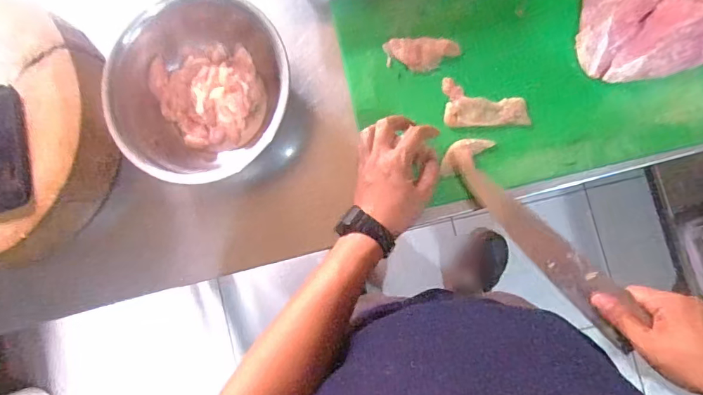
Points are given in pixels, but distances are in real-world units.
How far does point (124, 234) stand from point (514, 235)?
52.4cm

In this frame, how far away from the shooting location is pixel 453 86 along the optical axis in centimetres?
58.2

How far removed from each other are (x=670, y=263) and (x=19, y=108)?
5.184 feet

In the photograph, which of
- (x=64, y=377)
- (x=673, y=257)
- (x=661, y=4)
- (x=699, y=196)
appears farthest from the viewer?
(x=64, y=377)

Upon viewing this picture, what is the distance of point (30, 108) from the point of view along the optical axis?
0.55m

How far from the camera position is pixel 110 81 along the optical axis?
0.55m

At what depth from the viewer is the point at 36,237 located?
555 mm

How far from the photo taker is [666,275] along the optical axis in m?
1.35

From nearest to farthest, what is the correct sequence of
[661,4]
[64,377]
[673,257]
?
[661,4] < [673,257] < [64,377]

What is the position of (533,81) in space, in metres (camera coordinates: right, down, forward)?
(0.221, -0.143, 0.572)

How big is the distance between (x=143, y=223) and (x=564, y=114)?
57.6 cm

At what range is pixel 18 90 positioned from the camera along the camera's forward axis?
554mm

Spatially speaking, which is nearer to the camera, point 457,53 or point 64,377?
point 457,53

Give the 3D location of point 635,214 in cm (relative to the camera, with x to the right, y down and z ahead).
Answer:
(81.5, 4.9, 137.9)

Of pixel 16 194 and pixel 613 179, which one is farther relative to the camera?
pixel 613 179

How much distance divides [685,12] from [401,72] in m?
0.32

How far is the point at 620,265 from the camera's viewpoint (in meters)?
1.37

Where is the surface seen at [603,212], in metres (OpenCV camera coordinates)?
(0.729, 0.043, 1.381)

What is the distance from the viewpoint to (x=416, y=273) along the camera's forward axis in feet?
4.73

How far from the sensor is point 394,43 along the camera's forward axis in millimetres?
579

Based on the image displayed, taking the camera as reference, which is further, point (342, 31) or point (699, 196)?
point (699, 196)

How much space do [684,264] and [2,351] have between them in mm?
1914

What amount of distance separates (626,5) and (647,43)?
0.05 m
